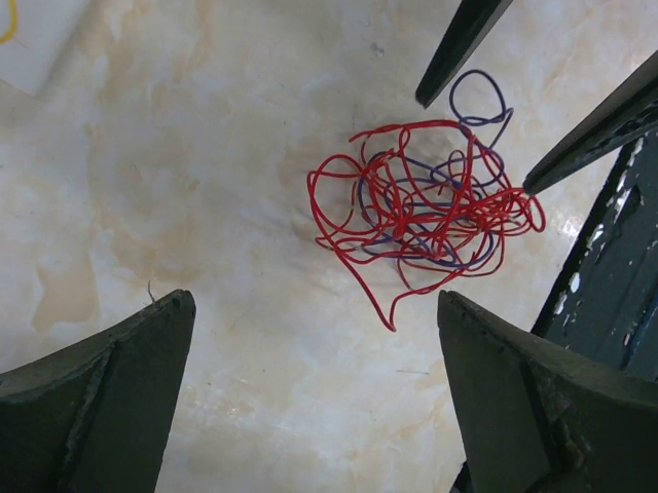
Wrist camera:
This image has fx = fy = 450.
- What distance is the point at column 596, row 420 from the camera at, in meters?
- 0.067 m
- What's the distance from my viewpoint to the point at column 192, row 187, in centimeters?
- 21.9 cm
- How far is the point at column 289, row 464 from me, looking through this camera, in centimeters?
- 24.3 cm
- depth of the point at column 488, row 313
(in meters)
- 0.123 m
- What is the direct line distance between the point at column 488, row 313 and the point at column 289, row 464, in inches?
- 6.7 in
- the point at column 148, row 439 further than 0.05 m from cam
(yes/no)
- yes
